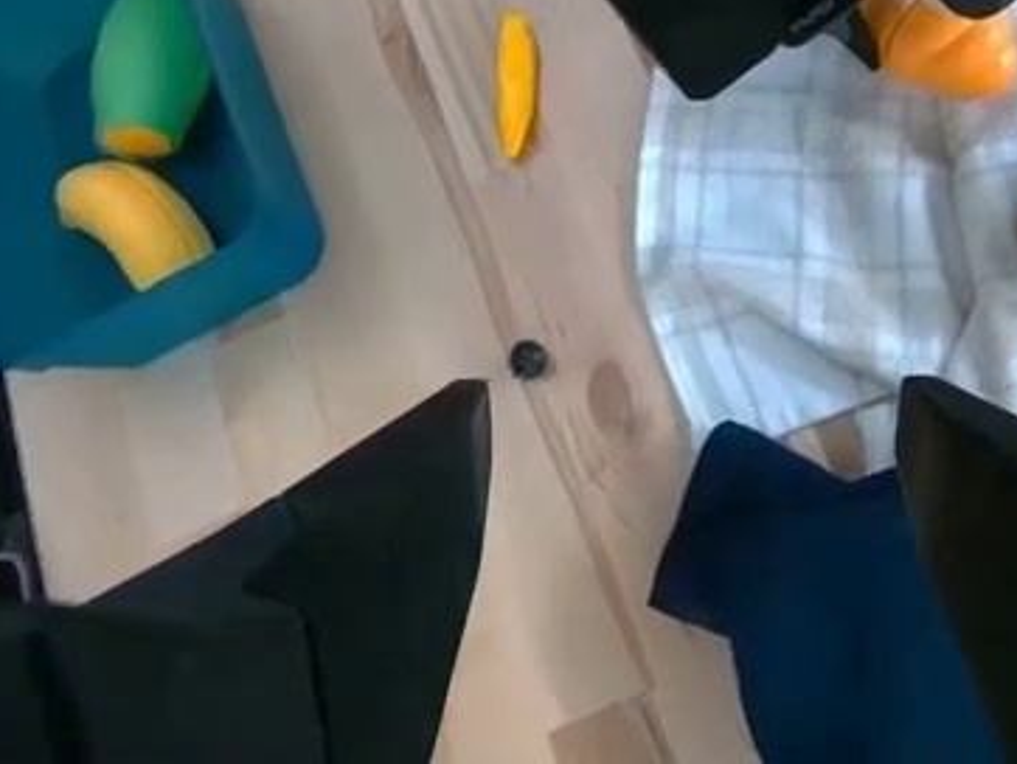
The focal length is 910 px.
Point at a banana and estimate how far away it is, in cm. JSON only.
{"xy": [125, 206], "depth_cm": 37.1}
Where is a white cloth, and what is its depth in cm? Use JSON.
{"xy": [841, 276], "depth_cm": 33.8}
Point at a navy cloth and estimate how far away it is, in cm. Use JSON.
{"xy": [790, 571], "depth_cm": 27.9}
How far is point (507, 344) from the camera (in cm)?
36.3
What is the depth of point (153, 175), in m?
0.388
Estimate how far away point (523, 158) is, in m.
0.383
